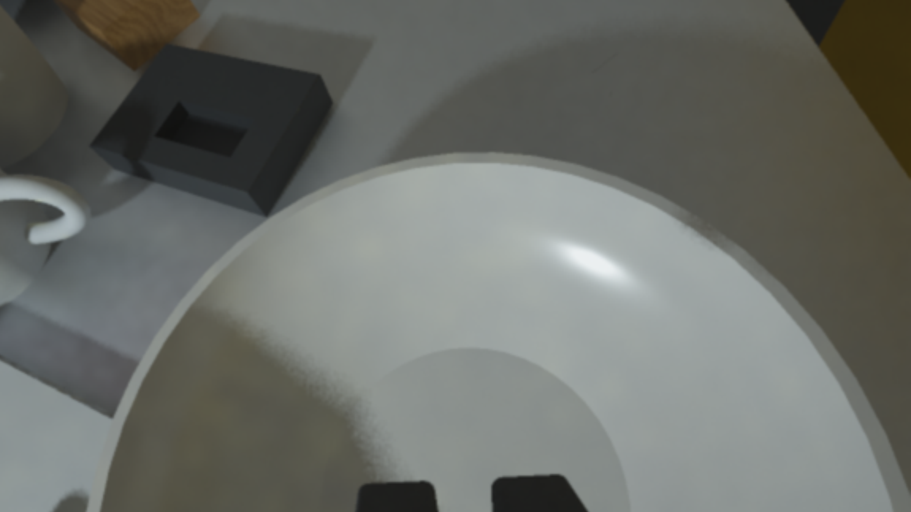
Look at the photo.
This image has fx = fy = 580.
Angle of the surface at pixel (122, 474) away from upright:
6 degrees
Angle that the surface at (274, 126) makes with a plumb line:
90 degrees
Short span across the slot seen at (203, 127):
2.3 centimeters
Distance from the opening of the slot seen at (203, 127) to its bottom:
1.0 centimeters
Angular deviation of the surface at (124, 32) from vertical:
0 degrees
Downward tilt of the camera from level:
63 degrees
